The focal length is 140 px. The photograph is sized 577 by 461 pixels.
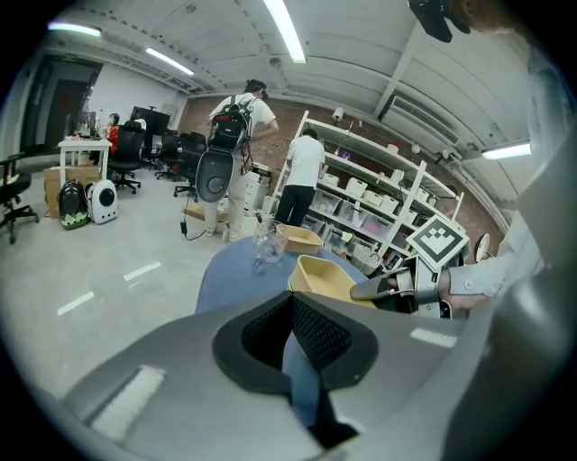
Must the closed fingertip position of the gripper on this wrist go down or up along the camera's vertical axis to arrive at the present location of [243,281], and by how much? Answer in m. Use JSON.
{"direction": "down", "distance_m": 0.053}

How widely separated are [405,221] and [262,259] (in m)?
2.39

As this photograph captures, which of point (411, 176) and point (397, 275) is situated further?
point (411, 176)

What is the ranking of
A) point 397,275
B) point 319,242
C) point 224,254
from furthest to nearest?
point 319,242 > point 224,254 > point 397,275

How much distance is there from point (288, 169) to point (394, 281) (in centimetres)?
211.0

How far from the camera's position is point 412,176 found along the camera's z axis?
1800mm

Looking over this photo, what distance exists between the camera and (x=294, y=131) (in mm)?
2386

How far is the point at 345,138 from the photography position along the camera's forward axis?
5.863 feet

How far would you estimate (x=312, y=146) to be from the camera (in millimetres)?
1405

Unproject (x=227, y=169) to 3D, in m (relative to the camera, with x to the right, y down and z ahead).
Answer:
(-0.531, -0.495, 1.043)

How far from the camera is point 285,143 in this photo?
2486mm

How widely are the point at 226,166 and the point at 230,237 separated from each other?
715 mm

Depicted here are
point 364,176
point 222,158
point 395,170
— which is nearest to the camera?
point 222,158

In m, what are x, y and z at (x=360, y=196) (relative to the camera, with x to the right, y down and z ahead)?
(1.011, -0.456, 1.831)

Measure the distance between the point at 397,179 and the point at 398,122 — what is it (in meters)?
1.06

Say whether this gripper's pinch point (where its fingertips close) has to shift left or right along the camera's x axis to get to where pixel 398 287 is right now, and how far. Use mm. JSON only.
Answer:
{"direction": "right", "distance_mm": 135}

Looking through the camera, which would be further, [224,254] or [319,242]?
[319,242]

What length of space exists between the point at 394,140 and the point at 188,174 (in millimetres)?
3718

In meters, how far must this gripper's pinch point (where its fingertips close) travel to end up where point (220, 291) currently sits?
0.17

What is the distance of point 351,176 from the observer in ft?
7.37

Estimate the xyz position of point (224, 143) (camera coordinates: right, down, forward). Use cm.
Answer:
(-56.5, -72.1, 98.6)

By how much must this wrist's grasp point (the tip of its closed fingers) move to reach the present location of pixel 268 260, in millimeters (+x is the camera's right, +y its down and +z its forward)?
(-64, 30, 227)

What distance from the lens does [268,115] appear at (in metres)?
1.01

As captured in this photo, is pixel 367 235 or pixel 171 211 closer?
pixel 171 211

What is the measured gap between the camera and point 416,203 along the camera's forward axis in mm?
1763

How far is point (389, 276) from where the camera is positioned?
0.16 metres

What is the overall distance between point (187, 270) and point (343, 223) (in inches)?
77.26
